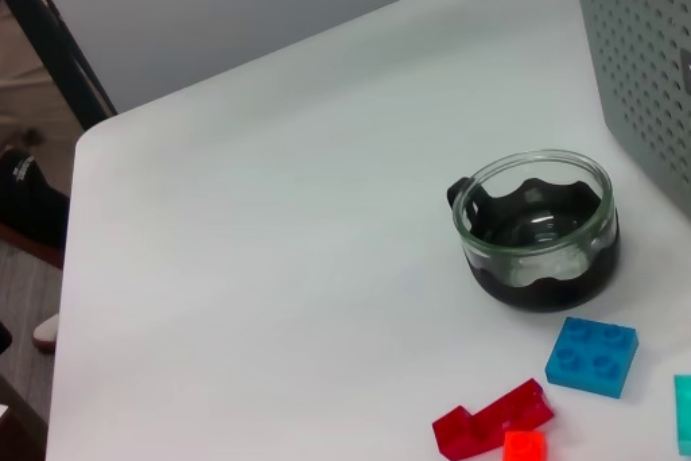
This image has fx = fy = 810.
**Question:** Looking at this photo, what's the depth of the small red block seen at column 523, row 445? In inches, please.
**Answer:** 13.0 inches

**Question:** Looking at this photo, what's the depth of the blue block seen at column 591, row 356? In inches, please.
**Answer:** 13.9 inches

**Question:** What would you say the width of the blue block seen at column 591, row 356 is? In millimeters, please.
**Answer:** 31 millimeters

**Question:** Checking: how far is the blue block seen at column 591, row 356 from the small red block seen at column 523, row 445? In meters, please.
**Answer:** 0.050 meters

